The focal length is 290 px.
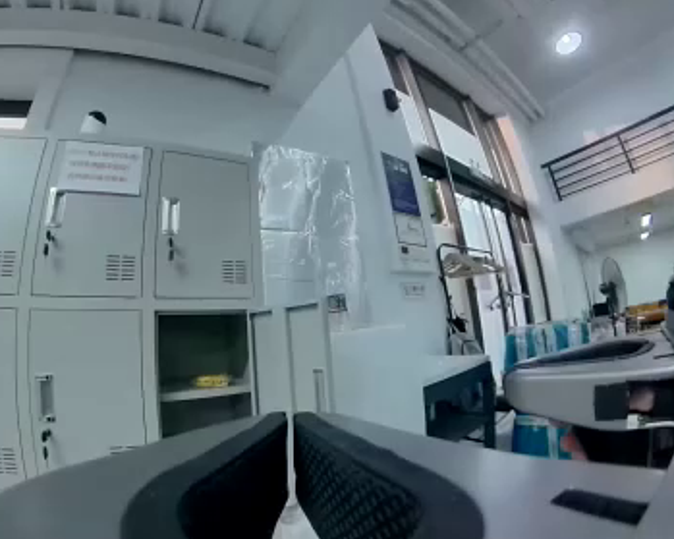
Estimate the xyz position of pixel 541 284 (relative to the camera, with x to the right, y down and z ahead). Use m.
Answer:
(3.028, 0.214, 3.998)

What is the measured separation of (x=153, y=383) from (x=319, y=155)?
1366 millimetres

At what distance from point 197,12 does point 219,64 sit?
302 mm

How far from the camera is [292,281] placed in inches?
49.79

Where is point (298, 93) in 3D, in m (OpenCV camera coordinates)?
(-0.201, -1.054, 1.585)

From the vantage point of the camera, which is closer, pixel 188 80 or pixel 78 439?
pixel 78 439

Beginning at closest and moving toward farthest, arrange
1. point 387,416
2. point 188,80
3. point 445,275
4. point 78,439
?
point 78,439, point 387,416, point 188,80, point 445,275

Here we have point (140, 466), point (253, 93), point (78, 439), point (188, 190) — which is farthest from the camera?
point (253, 93)

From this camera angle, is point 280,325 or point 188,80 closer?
point 280,325

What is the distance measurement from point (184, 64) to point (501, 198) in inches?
152.02

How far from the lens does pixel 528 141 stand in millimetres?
4014

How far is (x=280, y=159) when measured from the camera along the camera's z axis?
4.497 feet

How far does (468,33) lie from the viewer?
92.77 inches

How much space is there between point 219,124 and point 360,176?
88.1 cm

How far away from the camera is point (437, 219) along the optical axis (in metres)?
2.753

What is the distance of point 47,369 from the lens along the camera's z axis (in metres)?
0.400

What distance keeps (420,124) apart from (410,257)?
5.436 ft

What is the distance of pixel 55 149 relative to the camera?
1.572 ft

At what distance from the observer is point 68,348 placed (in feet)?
1.440

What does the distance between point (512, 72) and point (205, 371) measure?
417.3 cm

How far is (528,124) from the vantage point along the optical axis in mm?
3984

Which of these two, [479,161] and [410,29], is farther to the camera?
[479,161]

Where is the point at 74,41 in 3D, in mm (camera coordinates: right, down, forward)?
(-1146, -1082, 800)
